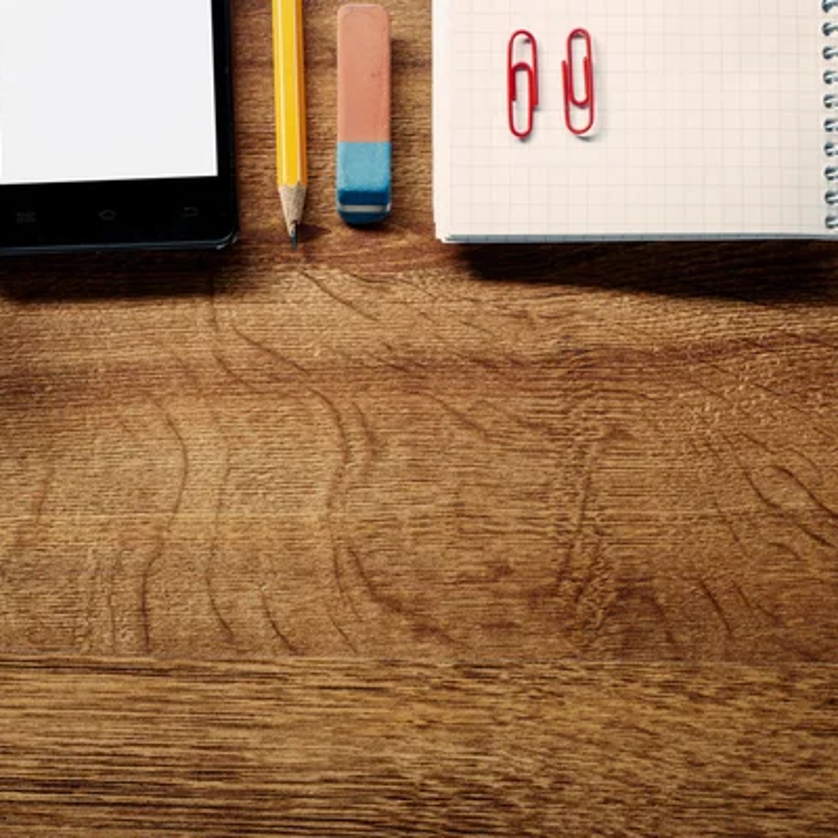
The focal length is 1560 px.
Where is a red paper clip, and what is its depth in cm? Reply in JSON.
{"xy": [512, 84], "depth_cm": 40.3}
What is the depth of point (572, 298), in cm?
41.2
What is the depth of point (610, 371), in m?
0.411
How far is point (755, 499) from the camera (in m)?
0.410
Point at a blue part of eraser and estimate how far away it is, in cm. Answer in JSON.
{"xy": [363, 181], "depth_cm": 40.7}
